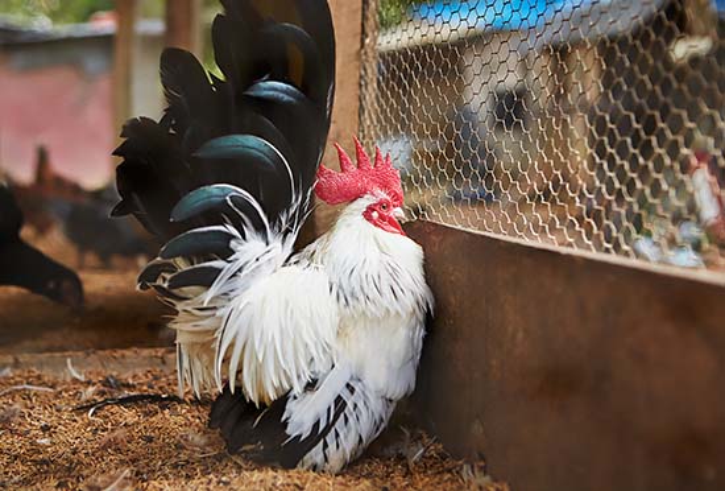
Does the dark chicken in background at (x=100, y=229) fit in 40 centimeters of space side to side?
Yes.

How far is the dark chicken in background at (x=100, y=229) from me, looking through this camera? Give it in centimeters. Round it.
218

